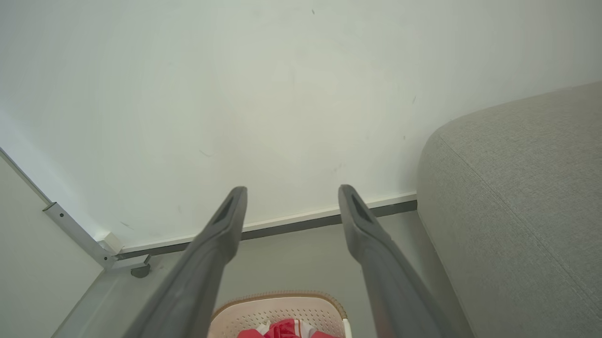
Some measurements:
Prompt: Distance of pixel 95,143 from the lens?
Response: approximately 26.3 in

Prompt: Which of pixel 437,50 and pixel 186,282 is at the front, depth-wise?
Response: pixel 186,282

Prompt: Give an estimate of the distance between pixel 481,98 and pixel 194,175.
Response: approximately 30.9 in

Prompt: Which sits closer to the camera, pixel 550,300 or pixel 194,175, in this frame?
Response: pixel 550,300

